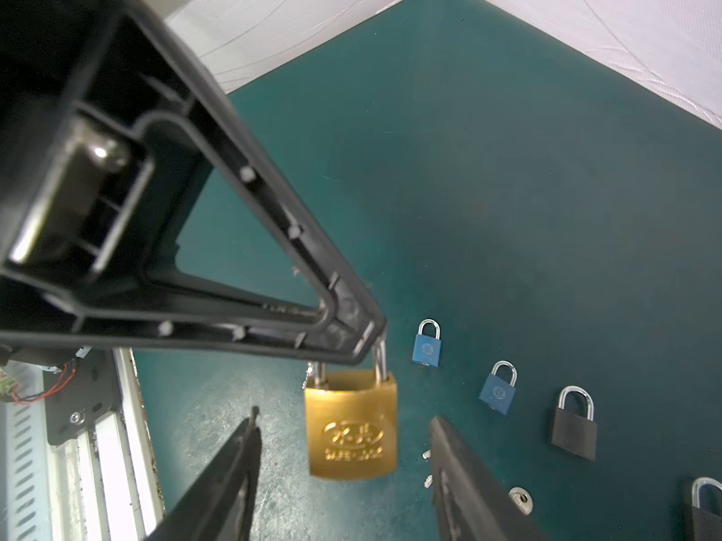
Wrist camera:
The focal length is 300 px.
[request] Side offset from my fingertips to the silver shackle at 568,389? Roughly is fine. Write numbers in words.
[reply] Right by twenty centimetres.
[request] How far left or right, up or down, and forward or back must the fingertips move to reach the brass padlock at 351,399? Roughly is fine. Write numbers in words.
[reply] Right by zero centimetres / up by two centimetres / back by one centimetre.
[request] Would the gripper still be short of the silver shackle at 568,389 after advancing 8 centimetres in the direction it points? (Y/N)
[reply] Y.
